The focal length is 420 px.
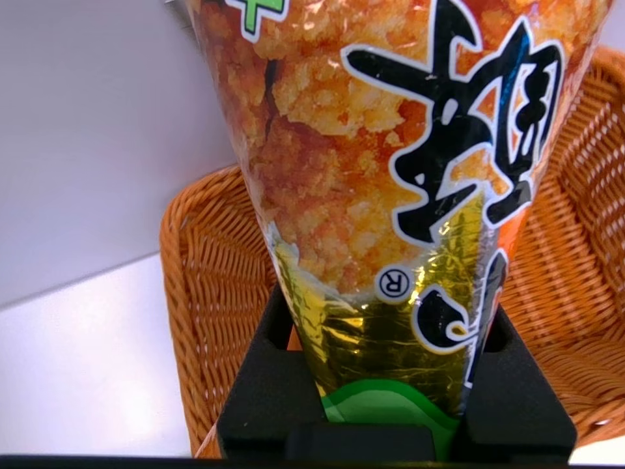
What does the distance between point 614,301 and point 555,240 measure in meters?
0.052

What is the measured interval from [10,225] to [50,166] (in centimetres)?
7.4

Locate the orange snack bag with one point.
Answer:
(396,163)

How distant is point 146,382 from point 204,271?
0.132 metres

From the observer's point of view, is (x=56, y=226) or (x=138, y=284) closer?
(x=56, y=226)

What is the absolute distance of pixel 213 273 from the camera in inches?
11.19

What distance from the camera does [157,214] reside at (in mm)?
313

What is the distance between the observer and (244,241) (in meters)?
0.312

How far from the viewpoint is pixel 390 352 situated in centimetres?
6.7

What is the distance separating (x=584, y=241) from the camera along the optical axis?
0.277 meters

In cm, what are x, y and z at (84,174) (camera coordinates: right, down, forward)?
(-12.9, -3.4, 24.6)

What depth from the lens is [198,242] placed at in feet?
0.921

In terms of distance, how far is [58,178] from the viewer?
24.4 centimetres

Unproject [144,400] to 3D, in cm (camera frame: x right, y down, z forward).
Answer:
(-13.3, 13.2, 33.9)

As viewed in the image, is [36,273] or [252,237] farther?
[36,273]

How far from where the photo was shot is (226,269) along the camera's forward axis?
295mm

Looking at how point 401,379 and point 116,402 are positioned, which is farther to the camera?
point 116,402

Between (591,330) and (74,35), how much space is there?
0.319m
